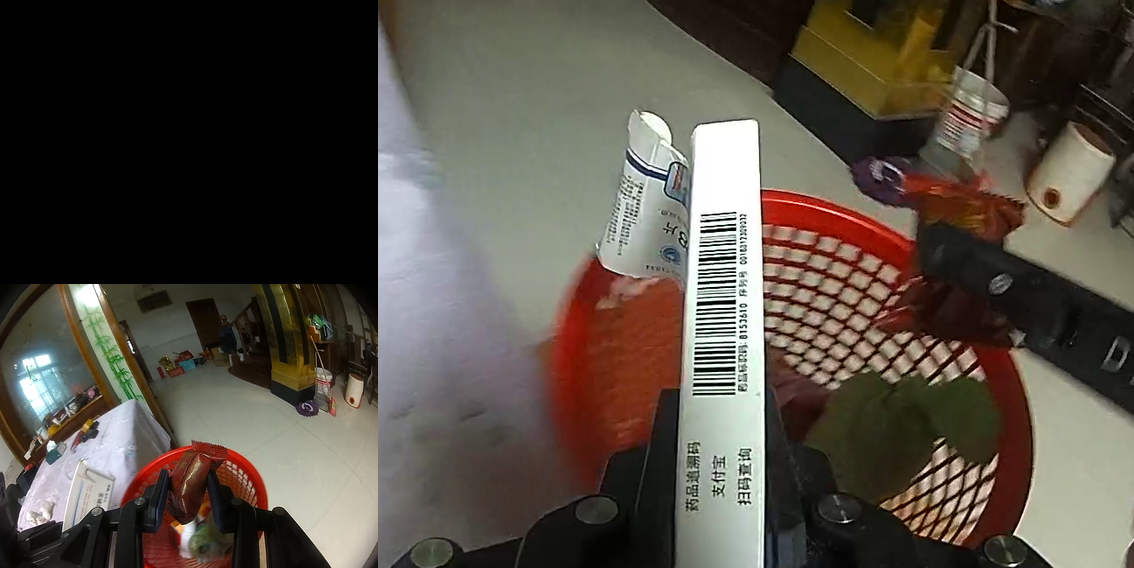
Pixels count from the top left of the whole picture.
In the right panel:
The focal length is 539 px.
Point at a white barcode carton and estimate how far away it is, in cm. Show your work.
Location: (721, 349)
Opposite edges: (677, 414), (766, 416)
Size in pixels = √((766 − 677)² + (416 − 414)²) = 89 px
Actual size ≈ 1.5 cm
Distance = focal length × actual size ÷ size in pixels = 539 × 1.5 ÷ 89 = 9.1 cm
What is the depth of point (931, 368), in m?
0.277
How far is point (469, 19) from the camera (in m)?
2.115
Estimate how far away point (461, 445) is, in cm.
16.5
